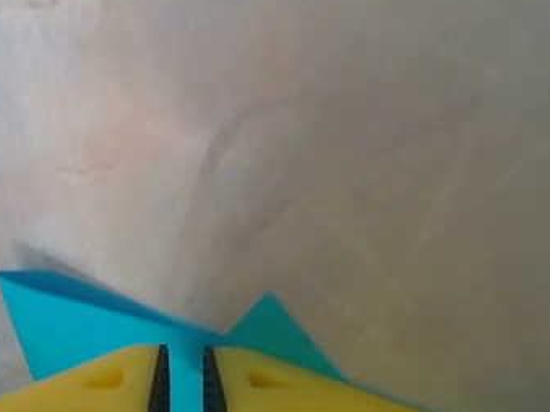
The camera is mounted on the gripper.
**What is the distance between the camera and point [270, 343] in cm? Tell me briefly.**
8.7cm.

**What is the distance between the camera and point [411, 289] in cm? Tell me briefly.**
6.9cm.

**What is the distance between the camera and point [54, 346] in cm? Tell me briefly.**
12.3cm.

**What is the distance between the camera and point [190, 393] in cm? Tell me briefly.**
10.4cm.

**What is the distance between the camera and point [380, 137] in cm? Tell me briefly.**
6.4cm.

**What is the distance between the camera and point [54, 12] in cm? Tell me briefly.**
8.7cm.

